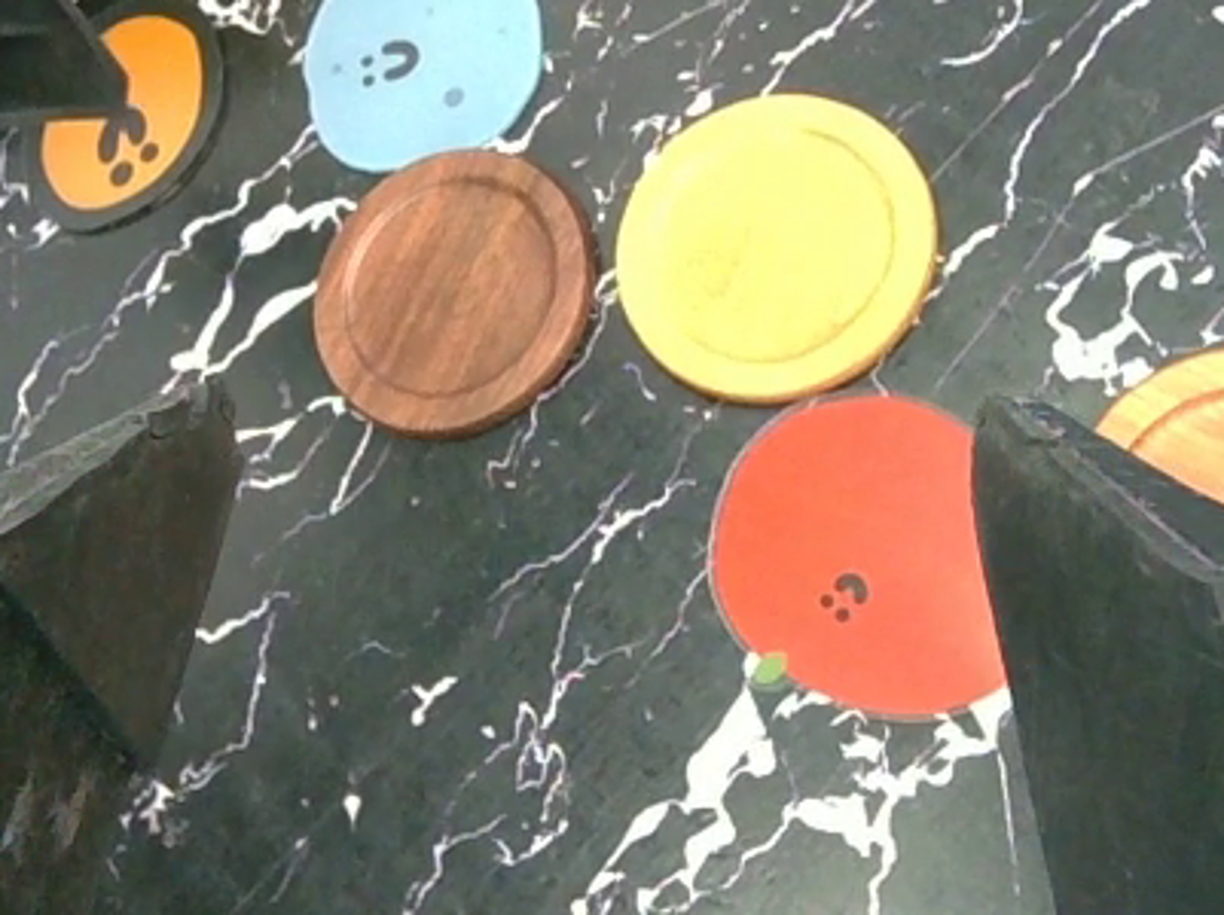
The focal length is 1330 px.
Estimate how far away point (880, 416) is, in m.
0.344
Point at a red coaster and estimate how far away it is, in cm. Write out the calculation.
Position in the image: (853, 599)
Edges: (828, 400), (869, 711)
Apparent size = sqrt((869 - 828)^2 + (711 - 400)^2) = 314 px
Physical size: about 7.8 cm
Distance = focal length * physical size / apparent size = 1330 * 7.8 / 314 = 33.0 cm
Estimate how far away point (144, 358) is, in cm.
42.6
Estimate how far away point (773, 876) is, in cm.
31.5
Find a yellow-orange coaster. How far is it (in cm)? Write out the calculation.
Position in the image: (779, 218)
Edges: (618, 248), (935, 248)
Apparent size = 935 - 618 = 317 px
Physical size: about 8.9 cm
Distance = focal length * physical size / apparent size = 1330 * 8.9 / 317 = 37.3 cm
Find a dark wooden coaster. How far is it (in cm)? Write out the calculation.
Position in the image: (456, 279)
Edges: (348, 400), (560, 188)
Apparent size = sqrt((560 - 348)^2 + (400 - 188)^2) = 300 px
Physical size: about 8.8 cm
Distance = focal length * physical size / apparent size = 1330 * 8.8 / 300 = 39.0 cm
